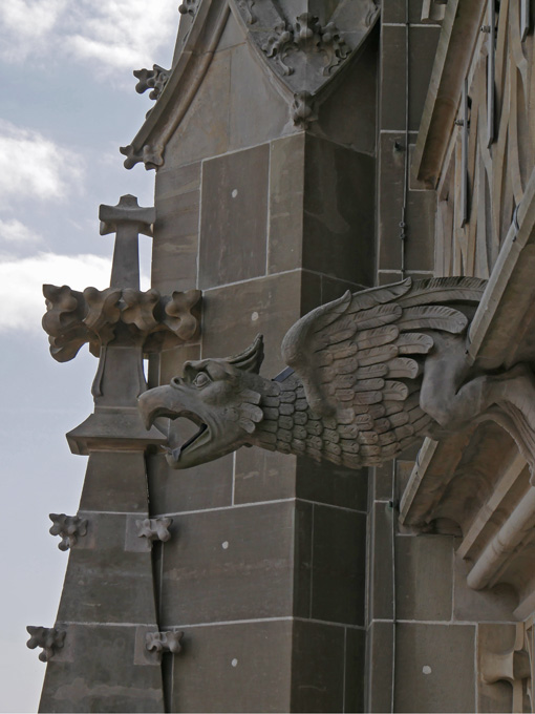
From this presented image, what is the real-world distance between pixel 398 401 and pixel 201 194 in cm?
549

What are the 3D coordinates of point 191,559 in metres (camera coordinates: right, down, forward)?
(-0.31, 0.83, 12.04)

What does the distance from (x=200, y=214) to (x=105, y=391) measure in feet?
3.32

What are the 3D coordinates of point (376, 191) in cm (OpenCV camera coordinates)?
(48, -73, 1285)

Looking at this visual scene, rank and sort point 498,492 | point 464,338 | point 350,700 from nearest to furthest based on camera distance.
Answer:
point 464,338
point 498,492
point 350,700

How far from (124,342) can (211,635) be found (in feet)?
5.54

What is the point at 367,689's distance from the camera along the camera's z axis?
1144 centimetres

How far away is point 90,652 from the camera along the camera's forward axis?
11.9 m

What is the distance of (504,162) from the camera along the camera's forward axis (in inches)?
350

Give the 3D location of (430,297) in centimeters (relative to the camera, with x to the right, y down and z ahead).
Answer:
(44, -16, 797)

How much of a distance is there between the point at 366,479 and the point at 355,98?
192cm

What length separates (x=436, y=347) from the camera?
7801 millimetres

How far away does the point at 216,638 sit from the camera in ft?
38.3

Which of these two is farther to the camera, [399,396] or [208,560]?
[208,560]

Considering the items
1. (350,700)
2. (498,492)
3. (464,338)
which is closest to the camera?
(464,338)

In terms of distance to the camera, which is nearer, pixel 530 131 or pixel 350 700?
pixel 530 131

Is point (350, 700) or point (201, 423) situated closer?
point (201, 423)

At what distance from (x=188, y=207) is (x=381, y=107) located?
1.05 m

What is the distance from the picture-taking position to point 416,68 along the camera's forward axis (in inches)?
508

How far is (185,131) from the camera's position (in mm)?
13539

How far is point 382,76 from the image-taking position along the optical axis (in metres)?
12.9

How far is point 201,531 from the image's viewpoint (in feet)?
39.6

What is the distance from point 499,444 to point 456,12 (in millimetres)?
1624
